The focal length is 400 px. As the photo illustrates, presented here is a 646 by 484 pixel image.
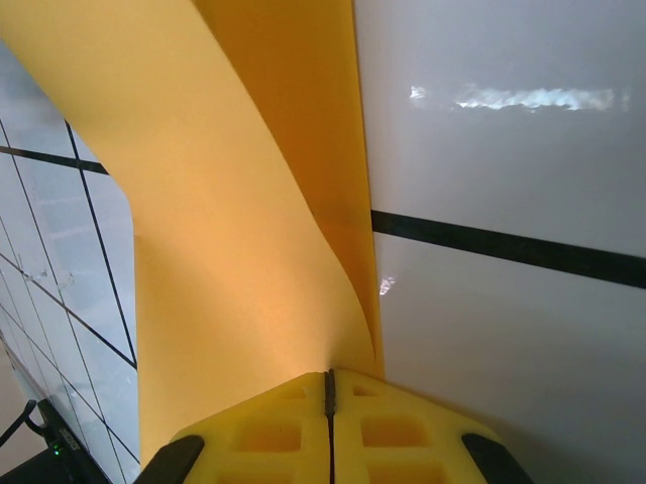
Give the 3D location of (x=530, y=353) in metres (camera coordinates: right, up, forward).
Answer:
(0.032, -0.016, 0.060)

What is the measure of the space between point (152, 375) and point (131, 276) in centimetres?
4.3

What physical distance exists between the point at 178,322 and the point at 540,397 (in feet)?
0.370

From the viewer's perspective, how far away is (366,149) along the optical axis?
0.222ft

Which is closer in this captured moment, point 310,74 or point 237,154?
point 310,74

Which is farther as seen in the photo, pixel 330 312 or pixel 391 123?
pixel 330 312

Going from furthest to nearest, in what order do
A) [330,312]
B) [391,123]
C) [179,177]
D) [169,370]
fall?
[169,370], [179,177], [330,312], [391,123]

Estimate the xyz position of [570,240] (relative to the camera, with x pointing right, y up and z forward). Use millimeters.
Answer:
(32, 1, 52)

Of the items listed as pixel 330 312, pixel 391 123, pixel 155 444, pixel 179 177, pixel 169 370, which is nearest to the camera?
pixel 391 123

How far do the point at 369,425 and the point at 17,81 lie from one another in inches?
8.02

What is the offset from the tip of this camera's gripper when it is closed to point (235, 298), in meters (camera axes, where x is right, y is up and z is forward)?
(-0.026, 0.020, 0.015)

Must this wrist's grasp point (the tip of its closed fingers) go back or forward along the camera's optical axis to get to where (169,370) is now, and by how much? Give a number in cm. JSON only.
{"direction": "forward", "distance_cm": 6.2}

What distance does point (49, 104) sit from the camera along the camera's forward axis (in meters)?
0.157

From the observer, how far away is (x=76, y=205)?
17.6cm

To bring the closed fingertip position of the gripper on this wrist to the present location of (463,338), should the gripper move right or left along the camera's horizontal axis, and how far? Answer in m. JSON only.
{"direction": "right", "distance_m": 0.022}

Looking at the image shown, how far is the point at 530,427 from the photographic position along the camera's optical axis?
6.4 centimetres

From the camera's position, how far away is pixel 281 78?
69 millimetres

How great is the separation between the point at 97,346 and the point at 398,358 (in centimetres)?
21.6

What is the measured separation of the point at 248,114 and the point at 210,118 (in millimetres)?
13

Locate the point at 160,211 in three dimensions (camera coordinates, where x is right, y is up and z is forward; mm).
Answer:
(-49, 11, 119)

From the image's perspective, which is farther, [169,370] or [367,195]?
[169,370]

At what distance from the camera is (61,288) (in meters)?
0.246

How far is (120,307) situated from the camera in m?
0.182

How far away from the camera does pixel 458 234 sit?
6.2 cm

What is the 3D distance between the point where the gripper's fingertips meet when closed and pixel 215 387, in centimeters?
5.8

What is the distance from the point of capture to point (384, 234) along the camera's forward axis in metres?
0.071

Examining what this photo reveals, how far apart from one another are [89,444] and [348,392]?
1.353 feet
